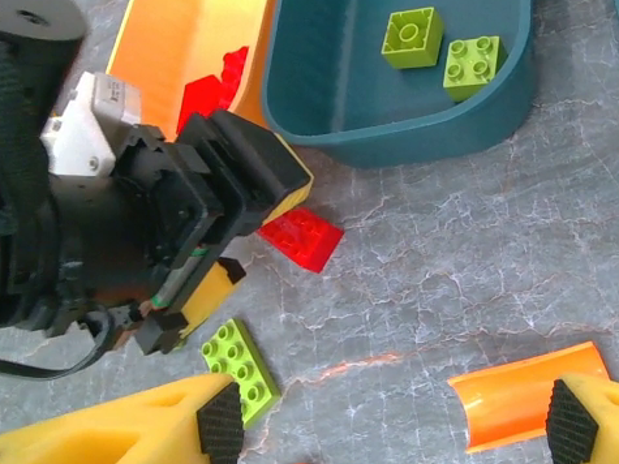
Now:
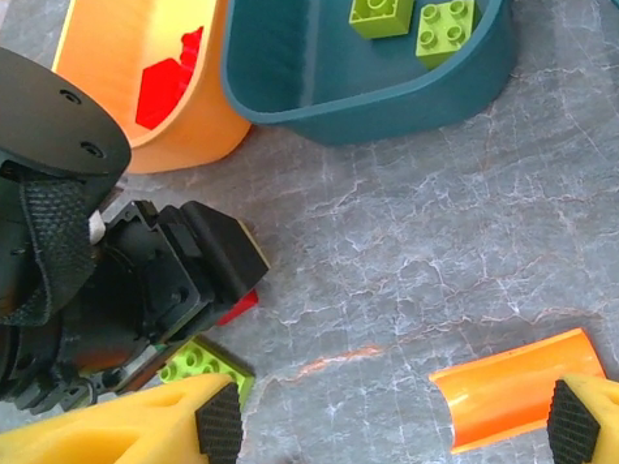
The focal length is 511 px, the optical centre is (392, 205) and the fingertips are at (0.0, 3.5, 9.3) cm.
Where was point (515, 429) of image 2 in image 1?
[526, 433]
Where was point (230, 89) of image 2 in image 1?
[268, 108]
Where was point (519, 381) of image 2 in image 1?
[531, 389]
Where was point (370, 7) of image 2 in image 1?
[402, 39]
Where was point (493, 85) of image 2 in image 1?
[516, 116]
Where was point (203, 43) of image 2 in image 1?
[249, 61]
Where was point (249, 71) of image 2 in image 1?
[286, 93]
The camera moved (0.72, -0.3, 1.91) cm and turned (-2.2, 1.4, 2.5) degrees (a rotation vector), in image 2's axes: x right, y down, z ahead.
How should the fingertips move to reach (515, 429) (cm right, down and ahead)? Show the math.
Match in image 1: (526, 433)
Lens distortion: small
With the camera's turn undone = (526, 433) rotated by (2.2, -1.4, -2.5) degrees = (520, 403)
Shift in y = 403 - 429 = -26 px
Pixels from centre = 403 - 205 = 198 px
Depth = (focal length * move down - pixels from centre * move ahead) / shift = (511 * (-0.3) - 198 * 1.91) / (-26) = (-153.3 - 378.18) / (-26) = -531.48 / (-26) = 20.4 cm
Right of the camera = (x - centre x) * depth / focal length = (515 - 392) * 20.4 / 511 = 4.9 cm
Down from the camera = (y - centre y) * depth / focal length = (429 - 205) * 20.4 / 511 = 8.9 cm
From the fingertips = (right, down, depth) - fingertips = (4.9, 8.9, 20.4) - (0.0, 3.5, 9.3) = (4.9, 5.4, 11.1) cm
Is that point where the fingertips would close? no
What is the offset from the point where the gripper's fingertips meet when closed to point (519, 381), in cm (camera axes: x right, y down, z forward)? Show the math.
Match in image 1: (531, 389)
Lens distortion: small
With the camera's turn undone = (531, 389) rotated by (2.2, -1.4, -2.5) degrees = (523, 360)
Shift in y = 360 - 381 = -21 px
Pixels from centre = 360 - 205 = 155 px
Depth = (focal length * move down - pixels from centre * move ahead) / shift = (511 * (-0.3) - 155 * 1.91) / (-21) = (-153.3 - 296.05) / (-21) = -449.35 / (-21) = 21.4 cm
Right of the camera = (x - centre x) * depth / focal length = (519 - 392) * 21.4 / 511 = 5.3 cm
Down from the camera = (y - centre y) * depth / focal length = (381 - 205) * 21.4 / 511 = 7.4 cm
From the fingertips = (right, down, depth) - fingertips = (5.3, 7.4, 21.4) - (0.0, 3.5, 9.3) = (5.3, 3.9, 12.1) cm
Is that point where the fingertips would close? no
